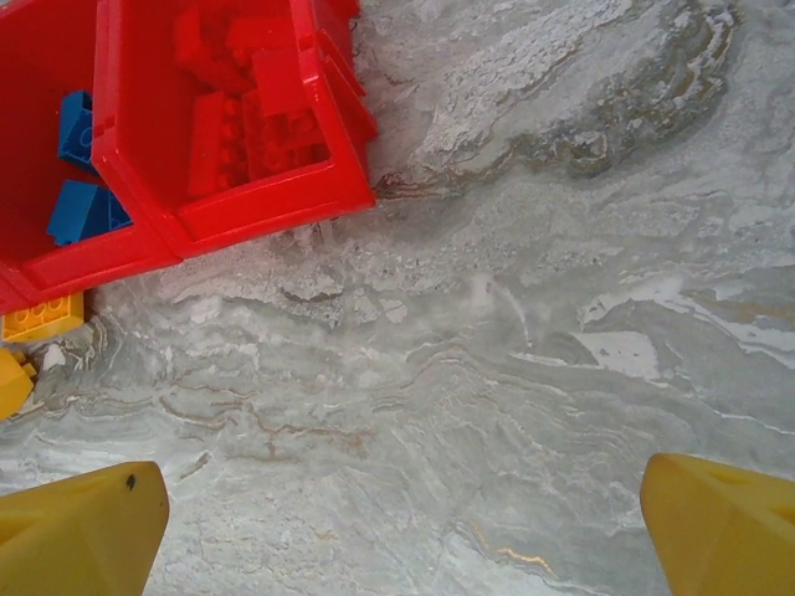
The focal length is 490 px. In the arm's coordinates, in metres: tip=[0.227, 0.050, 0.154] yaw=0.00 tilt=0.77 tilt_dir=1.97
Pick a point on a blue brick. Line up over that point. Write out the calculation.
Blue brick: pixel (76, 130)
Spot straight below the gripper: (513, 445)
Gap right in the image ≈ -0.253 m
Gap up in the image ≈ 0.195 m
Image right, in the arm's axes = (cos(yaw), sin(yaw)) = (cos(0.00), sin(0.00)) = (1.000, 0.000)
Image up, in the arm's axes = (-sin(yaw), cos(yaw)) = (0.000, 1.000)
Move = gap right * image right + gap up * image up = -0.253 * (1.000, 0.000) + 0.195 * (0.000, 1.000) = (-0.253, 0.195) m
New position = tip + move = (0.227, 0.050) + (-0.253, 0.195) = (-0.026, 0.245) m
Length of the move = sqrt((-0.253)^2 + 0.195^2) = 0.319 m
Lined up already (within 0.02 m)? 0.319 >= 0.02, so no
